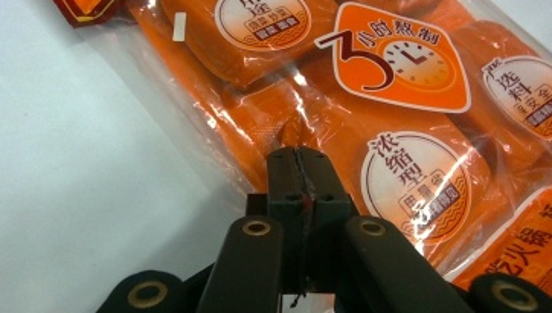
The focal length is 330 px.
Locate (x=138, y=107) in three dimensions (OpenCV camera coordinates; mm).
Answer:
(-52, -18, 124)

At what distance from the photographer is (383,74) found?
0.343 ft

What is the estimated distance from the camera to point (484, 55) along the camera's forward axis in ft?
0.403

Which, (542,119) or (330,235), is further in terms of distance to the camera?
(542,119)

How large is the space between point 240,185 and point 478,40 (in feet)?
0.346

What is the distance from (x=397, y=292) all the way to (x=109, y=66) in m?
0.128

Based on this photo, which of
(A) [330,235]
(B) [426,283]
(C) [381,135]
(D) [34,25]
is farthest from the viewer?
(D) [34,25]

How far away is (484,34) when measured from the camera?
132 millimetres

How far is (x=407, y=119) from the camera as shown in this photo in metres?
0.099

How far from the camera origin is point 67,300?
0.093 meters

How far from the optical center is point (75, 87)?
0.122 m

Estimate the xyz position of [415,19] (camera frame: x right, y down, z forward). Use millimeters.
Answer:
(52, -51, 126)

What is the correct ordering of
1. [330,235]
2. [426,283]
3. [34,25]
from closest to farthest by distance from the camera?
1. [426,283]
2. [330,235]
3. [34,25]

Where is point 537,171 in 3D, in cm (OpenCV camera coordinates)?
(8.2, 0.5, 10.6)

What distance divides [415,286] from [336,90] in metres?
0.063

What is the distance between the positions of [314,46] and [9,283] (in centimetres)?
11.6

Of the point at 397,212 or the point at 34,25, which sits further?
the point at 34,25

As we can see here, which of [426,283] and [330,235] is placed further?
[330,235]

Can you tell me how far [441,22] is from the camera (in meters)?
0.133

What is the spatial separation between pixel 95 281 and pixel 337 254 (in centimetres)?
7.4

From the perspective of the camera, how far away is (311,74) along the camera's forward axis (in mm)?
103

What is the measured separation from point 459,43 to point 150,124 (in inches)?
4.61

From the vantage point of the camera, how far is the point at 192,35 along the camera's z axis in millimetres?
106
